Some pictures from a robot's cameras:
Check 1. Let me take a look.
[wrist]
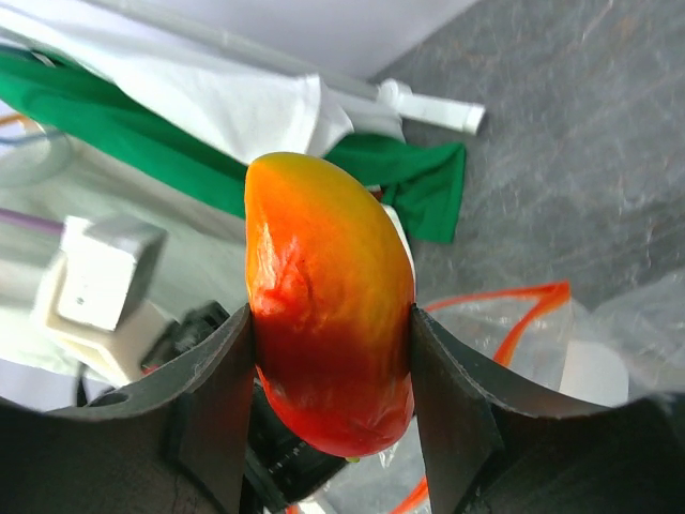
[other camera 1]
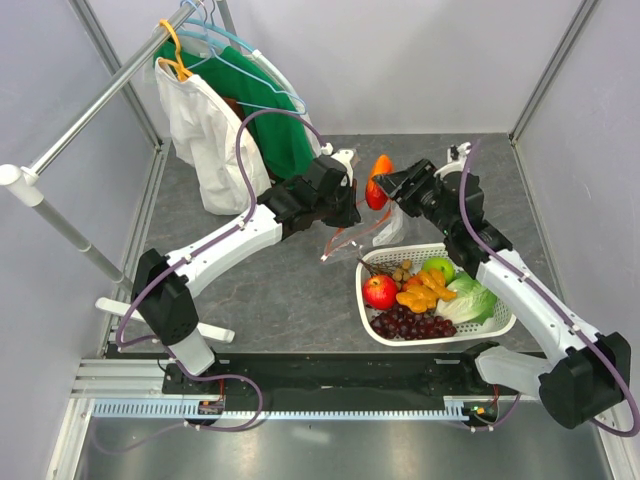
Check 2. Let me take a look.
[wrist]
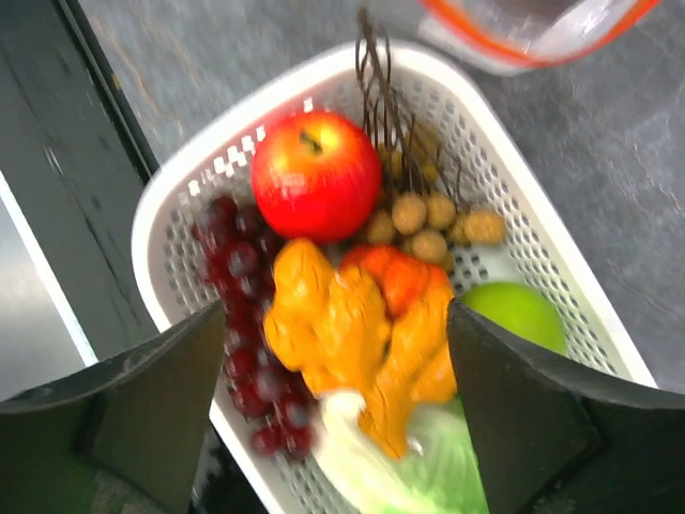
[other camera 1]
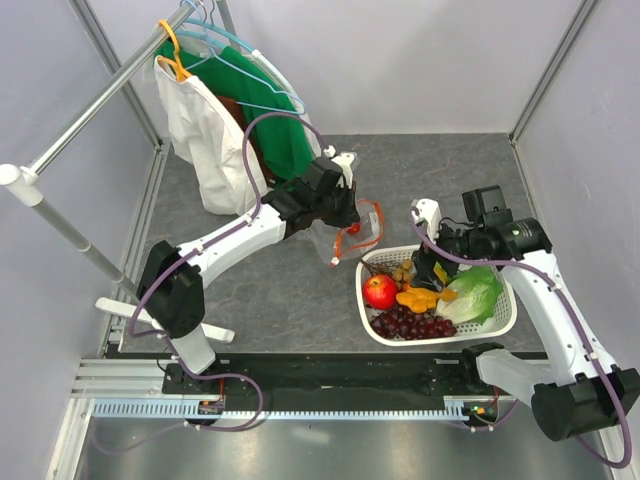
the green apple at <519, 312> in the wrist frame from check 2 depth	0.257 meters
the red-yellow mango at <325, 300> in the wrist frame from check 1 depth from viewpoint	0.122 meters
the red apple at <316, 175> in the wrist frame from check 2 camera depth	0.230 meters
